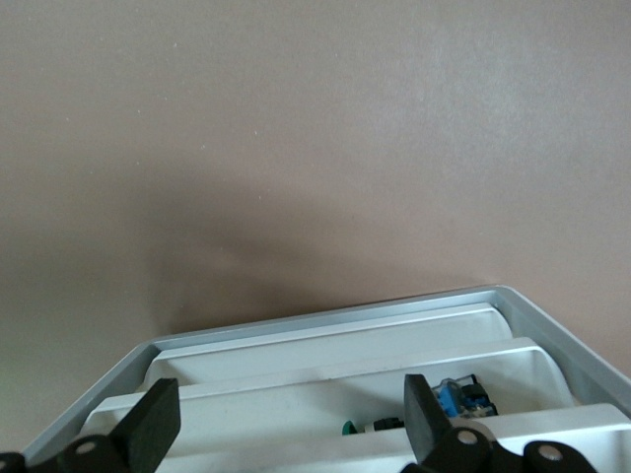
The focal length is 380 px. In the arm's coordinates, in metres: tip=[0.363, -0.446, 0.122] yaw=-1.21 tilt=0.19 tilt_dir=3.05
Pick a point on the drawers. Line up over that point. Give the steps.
Drawers: pixel (325, 402)
Where the gripper would land: (318, 281)
Gap right in the image ≈ 0.010 m
Gap up in the image ≈ -0.035 m
Image right, in the arm's axes = (cos(yaw), sin(yaw)) = (cos(-1.21), sin(-1.21)) = (0.353, -0.936)
Image up, in the arm's axes = (-sin(yaw), cos(yaw)) = (0.936, 0.353)
Move = gap right × image right + gap up × image up = 0.010 × (0.353, -0.936) + (-0.035) × (0.936, 0.353) = (-0.029, -0.022) m
Goal = tip + move = (0.363, -0.446) + (-0.029, -0.022) = (0.334, -0.468) m
Length of the move = √((-0.029)² + (-0.022)²) = 0.036 m
Lined up already (within 0.02 m)? 0.036 ≥ 0.02, so no
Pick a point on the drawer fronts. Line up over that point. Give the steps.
Drawer fronts: pixel (296, 392)
Where the gripper would land: (318, 281)
Gap right in the image ≈ -0.006 m
Gap up in the image ≈ -0.029 m
Image right, in the arm's axes = (cos(yaw), sin(yaw)) = (cos(-1.21), sin(-1.21)) = (0.353, -0.936)
Image up, in the arm's axes = (-sin(yaw), cos(yaw)) = (0.936, 0.353)
Move = gap right × image right + gap up × image up = -0.006 × (0.353, -0.936) + (-0.029) × (0.936, 0.353) = (-0.029, -0.005) m
Goal = tip + move = (0.363, -0.446) + (-0.029, -0.005) = (0.334, -0.451) m
Length of the move = √((-0.029)² + (-0.005)²) = 0.029 m
Lined up already (within 0.02 m)? 0.029 ≥ 0.02, so no
